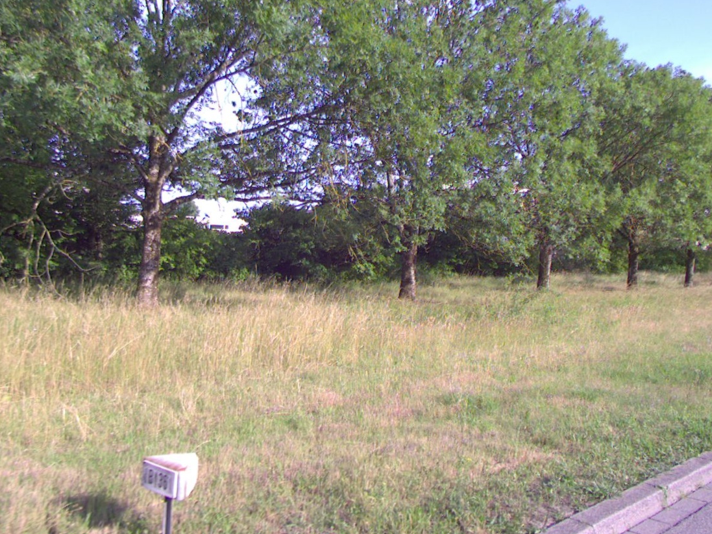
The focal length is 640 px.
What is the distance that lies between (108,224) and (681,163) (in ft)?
74.1

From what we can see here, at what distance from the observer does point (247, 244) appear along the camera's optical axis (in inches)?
1064

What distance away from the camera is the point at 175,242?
23.5 m

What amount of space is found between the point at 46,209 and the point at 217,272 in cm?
703

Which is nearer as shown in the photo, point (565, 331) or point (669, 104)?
point (565, 331)

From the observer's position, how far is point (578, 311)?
1768 centimetres

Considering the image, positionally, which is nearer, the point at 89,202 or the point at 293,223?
the point at 89,202

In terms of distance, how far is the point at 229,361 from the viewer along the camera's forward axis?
8729mm

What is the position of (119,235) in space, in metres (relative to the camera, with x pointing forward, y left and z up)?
(25.47, 9.66, 1.21)

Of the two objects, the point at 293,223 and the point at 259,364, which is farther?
the point at 293,223

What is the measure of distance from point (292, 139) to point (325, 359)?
611cm

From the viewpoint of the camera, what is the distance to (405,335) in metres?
11.3

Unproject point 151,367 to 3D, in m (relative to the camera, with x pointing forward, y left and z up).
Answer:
(8.17, 2.66, -1.26)

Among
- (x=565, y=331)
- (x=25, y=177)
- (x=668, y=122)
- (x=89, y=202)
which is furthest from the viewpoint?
(x=668, y=122)

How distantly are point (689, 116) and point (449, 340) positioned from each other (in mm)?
19373

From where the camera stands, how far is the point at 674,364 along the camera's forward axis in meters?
10.0

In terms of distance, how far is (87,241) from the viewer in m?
23.1

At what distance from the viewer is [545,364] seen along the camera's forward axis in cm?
1001

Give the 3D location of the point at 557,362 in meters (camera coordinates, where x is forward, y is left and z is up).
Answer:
(10.16, -3.03, -1.39)

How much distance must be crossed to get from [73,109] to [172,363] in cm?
415

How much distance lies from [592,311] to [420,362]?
1042 centimetres

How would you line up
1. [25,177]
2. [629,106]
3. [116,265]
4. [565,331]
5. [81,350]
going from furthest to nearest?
1. [629,106]
2. [116,265]
3. [25,177]
4. [565,331]
5. [81,350]

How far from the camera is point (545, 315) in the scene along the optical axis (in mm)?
15968
